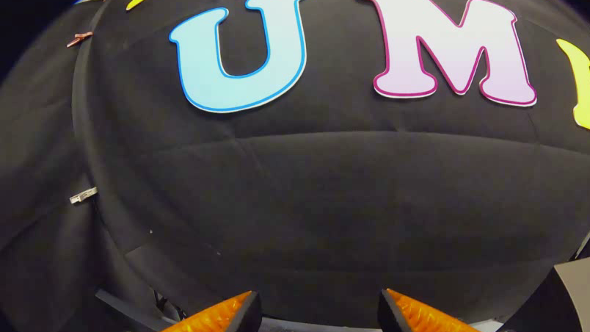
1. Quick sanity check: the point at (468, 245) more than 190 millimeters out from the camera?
Yes
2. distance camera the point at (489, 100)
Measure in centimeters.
32.6 centimeters
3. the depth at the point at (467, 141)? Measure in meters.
0.363 meters
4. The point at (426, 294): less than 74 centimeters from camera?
Yes
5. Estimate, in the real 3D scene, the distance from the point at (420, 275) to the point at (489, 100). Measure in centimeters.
49.1 centimeters
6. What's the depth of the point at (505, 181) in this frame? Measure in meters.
0.354 meters
